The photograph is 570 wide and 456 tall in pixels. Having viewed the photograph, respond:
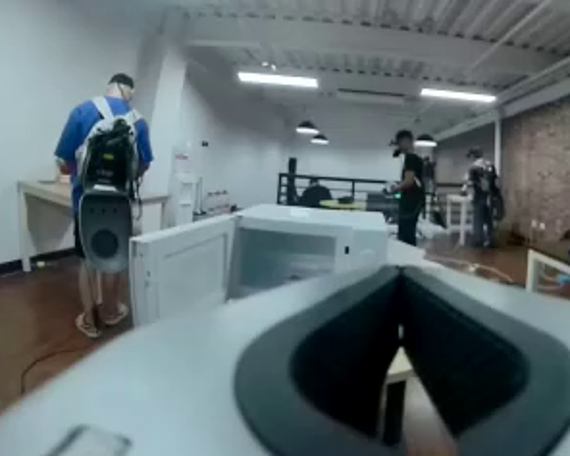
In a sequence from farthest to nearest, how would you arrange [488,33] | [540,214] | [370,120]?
[370,120]
[540,214]
[488,33]

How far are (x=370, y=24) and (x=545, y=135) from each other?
292.6 centimetres

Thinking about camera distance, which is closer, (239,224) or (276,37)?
(239,224)

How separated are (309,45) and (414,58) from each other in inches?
49.83

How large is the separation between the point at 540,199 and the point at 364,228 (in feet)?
13.145

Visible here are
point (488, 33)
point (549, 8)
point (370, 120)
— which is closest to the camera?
point (549, 8)

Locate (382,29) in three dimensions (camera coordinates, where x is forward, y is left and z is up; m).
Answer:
(2.604, -0.988, 2.203)

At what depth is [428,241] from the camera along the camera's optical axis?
13.203 ft

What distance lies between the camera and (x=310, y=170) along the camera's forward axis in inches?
196.79

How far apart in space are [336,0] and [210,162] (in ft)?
11.373

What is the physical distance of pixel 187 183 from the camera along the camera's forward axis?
14.432 feet

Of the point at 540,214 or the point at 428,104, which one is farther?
the point at 428,104

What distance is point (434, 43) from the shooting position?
2486 mm

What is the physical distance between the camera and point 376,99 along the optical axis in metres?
4.114

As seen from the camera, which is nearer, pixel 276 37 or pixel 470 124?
pixel 276 37

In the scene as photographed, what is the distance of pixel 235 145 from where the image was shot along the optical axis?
17.789 ft

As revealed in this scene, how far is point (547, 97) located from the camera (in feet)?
8.247

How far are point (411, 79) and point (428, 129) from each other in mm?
1086

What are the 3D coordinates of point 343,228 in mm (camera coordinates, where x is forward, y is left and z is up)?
(755, -147, -3)

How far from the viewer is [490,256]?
10.245 feet

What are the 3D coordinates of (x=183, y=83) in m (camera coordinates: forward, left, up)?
(3.788, 1.497, 1.854)

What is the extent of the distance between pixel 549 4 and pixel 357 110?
369.8 centimetres

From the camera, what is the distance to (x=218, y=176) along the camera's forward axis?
5433 mm
